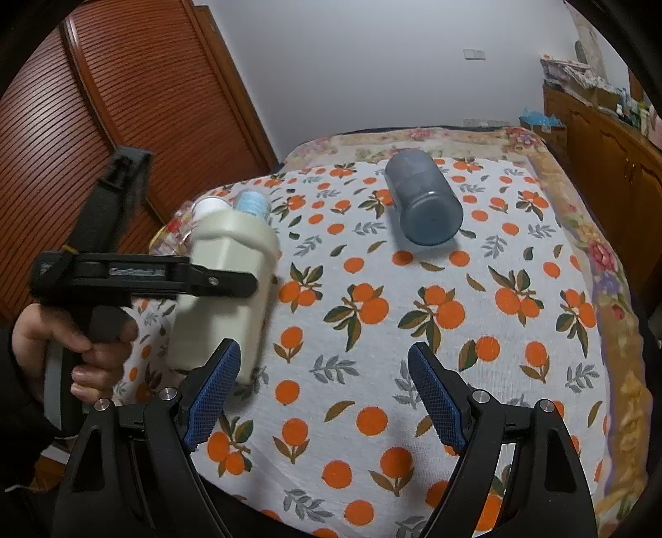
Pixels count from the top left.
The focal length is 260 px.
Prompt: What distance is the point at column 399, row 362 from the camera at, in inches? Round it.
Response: 7 inches

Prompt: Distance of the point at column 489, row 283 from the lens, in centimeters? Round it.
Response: 19 centimeters

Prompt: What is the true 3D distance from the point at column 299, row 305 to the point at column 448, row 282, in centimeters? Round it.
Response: 14 centimeters

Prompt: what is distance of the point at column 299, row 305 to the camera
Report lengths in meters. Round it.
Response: 0.24 meters

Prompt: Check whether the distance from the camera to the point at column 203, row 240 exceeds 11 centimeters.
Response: yes

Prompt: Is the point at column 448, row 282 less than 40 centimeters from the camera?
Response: yes

